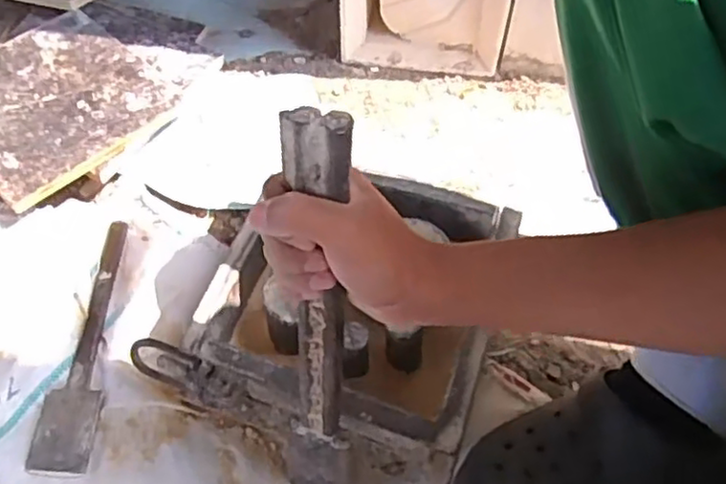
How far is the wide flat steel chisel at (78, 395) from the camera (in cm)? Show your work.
Edges: (118, 221), (53, 475)
Physical size ≈ 27.6 cm
Size in pixels = √((118 - 53)² + (475 - 221)²) = 262 px
Focal length ≈ 670 px
Depth = focal length · physical size / size in pixels = 670 · 27.6 / 262 = 70.6 cm
